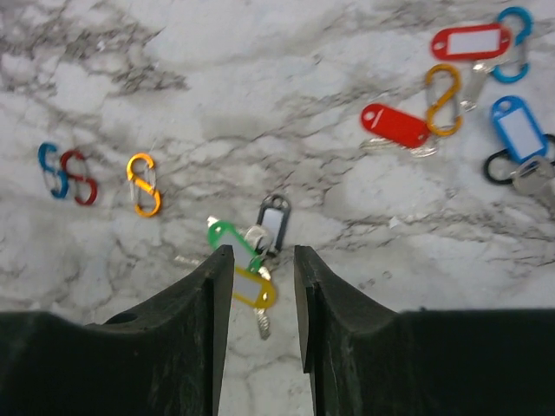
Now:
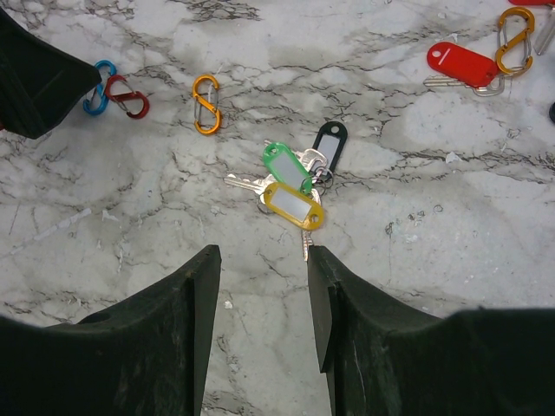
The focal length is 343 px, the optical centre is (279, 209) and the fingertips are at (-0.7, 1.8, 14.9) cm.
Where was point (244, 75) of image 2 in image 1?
[179, 150]
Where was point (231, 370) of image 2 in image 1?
out of view
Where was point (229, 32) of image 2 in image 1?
[158, 104]
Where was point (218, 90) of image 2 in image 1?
[155, 168]
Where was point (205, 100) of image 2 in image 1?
[143, 180]
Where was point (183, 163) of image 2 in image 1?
[128, 247]
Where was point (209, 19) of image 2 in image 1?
[136, 91]
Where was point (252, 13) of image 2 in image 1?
[180, 82]
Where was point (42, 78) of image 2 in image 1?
out of view
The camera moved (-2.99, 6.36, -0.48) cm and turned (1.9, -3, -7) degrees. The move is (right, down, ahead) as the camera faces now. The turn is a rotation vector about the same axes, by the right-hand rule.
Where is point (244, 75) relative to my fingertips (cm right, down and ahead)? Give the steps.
Same point in image 1: (179, 150)
Lens distortion: small
Without the rotation = (179, 150) rotated by (-1.9, 3, 7) degrees = (206, 152)
Shift in y = 152 - 75 = 77 px
Pixels from centre = 152 - 209 = -57 px
Depth = (focal length · move down - pixels from centre · move ahead) / shift = (343 · 6.36 - (-57) · (-0.48)) / 77 = (2181.48 - 27.36) / 77 = 2154.12 / 77 = 28.0 cm
Right of the camera = (x - centre x) · depth / focal length = (244 - 279) · 28.0 / 343 = -2.9 cm
Down from the camera = (y - centre y) · depth / focal length = (75 - 209) · 28.0 / 343 = -10.9 cm
Offset = (right, down, depth) - fingertips = (-2.9, -10.9, 28.0) - (-0.7, 1.8, 14.9) = (-2.2, -12.7, 13.1) cm
Would the fingertips close on that exact spot? no
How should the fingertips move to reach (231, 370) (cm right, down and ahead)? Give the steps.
Same point in image 1: out of view, so can't triangulate
Estimated depth ≈ 25.2 cm
Right of the camera = (x - centre x) · depth / focal length = (231 - 279) · 25.2 / 343 = -3.5 cm
Down from the camera = (y - centre y) · depth / focal length = (370 - 209) · 25.2 / 343 = 11.8 cm
Offset = (right, down, depth) - fingertips = (-3.5, 11.8, 25.2) - (-0.7, 1.8, 14.9) = (-2.8, 10.0, 10.3) cm
Would the fingertips close on that exact spot? no
